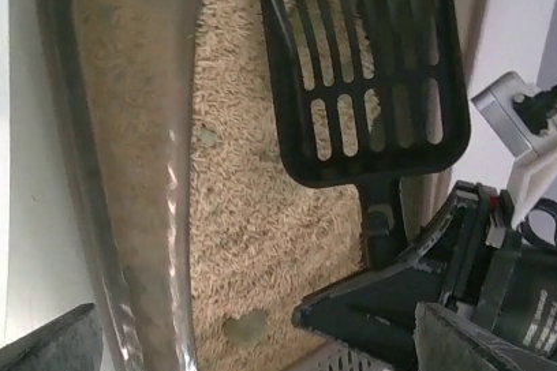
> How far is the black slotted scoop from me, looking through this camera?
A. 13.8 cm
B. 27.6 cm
B.
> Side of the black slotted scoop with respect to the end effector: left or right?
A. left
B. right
B.
